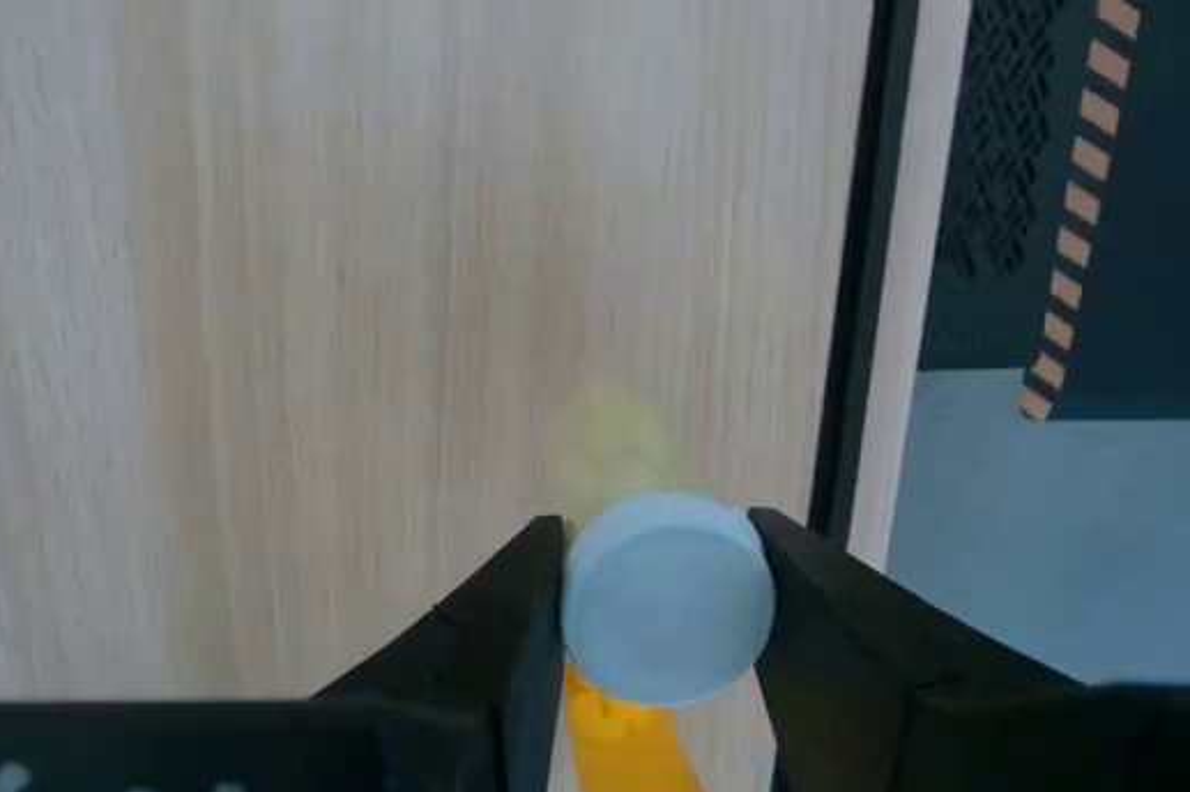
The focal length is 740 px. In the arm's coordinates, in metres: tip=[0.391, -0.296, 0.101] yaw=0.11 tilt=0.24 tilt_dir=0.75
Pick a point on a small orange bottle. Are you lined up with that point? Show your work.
Small orange bottle: at (664, 604)
Spot straight below the gripper: (645, 543)
Gap right in the image ≈ -0.005 m (measured parallel to the ground, though from here the point appears right of the landing spot)
Gap up in the image ≈ 0.003 m
Image right, in the arm's axes = (cos(yaw), sin(yaw)) = (cos(0.11), sin(0.11)) = (0.994, 0.110)
Image up, in the arm's axes = (-sin(yaw), cos(yaw)) = (-0.110, 0.994)
Move = gap right × image right + gap up × image up = -0.005 × (0.994, 0.110) + 0.003 × (-0.110, 0.994) = (-0.005, 0.002) m
Target = tip + move = (0.391, -0.296) + (-0.005, 0.002) = (0.386, -0.294) m
Length of the move = √((-0.005)² + 0.002²) = 0.005 m
Lined up (within 0.02 m)? 0.005 < 0.02, so yes
